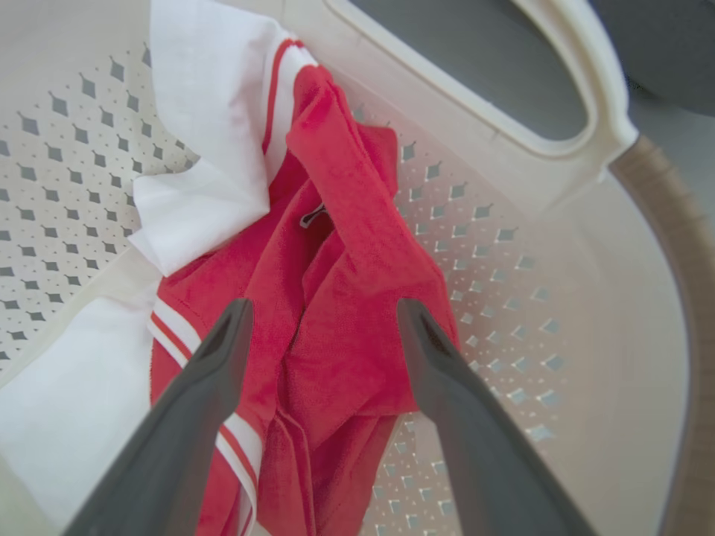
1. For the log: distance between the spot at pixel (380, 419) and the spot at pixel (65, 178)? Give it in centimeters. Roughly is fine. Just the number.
18
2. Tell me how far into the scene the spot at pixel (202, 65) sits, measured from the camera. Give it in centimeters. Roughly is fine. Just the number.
12
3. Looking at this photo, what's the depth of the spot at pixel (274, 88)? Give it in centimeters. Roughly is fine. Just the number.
12
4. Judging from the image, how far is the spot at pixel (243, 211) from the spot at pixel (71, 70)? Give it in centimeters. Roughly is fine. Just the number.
8
